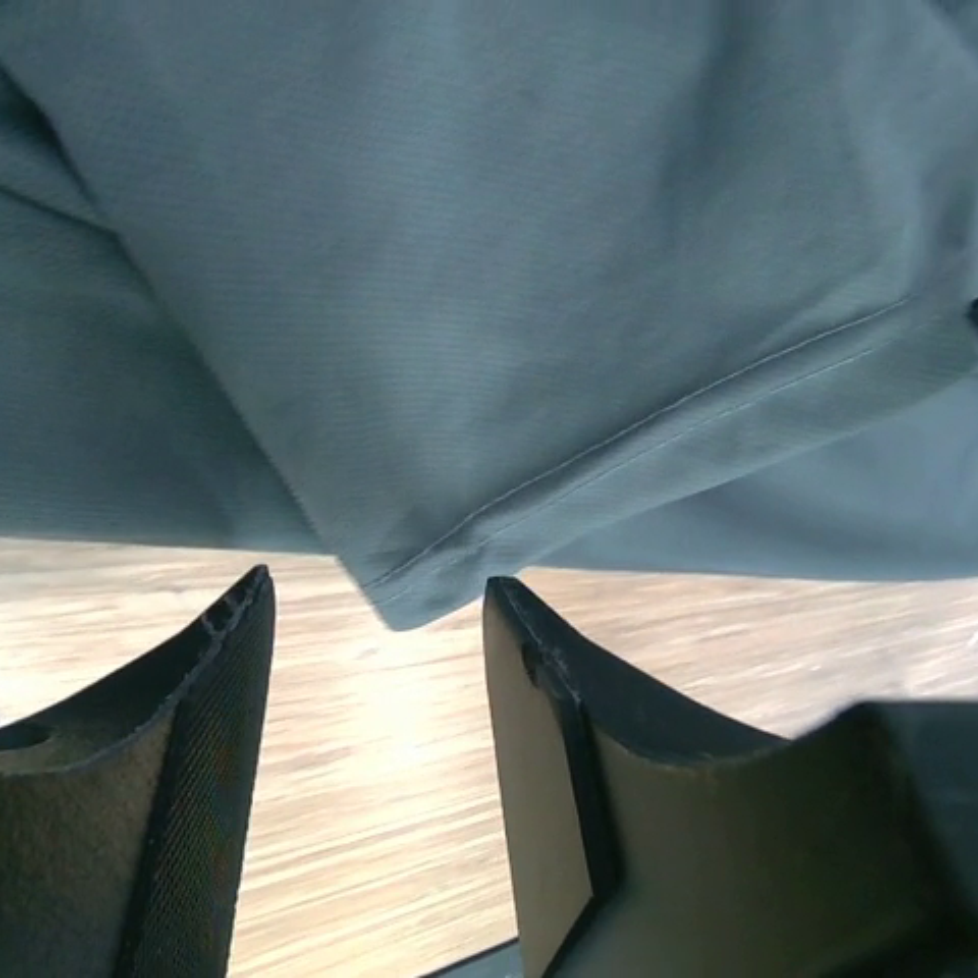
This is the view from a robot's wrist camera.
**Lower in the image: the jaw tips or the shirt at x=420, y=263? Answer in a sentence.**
The jaw tips are lower in the image.

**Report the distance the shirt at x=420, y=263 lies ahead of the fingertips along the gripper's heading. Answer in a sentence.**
In the pointing direction, the distance still to close between the jaws and the shirt at x=420, y=263 is 33 millimetres.

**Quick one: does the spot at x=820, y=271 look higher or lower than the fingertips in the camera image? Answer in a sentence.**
The spot at x=820, y=271 is higher in the camera image.

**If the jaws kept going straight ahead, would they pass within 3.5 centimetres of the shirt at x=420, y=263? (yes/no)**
no

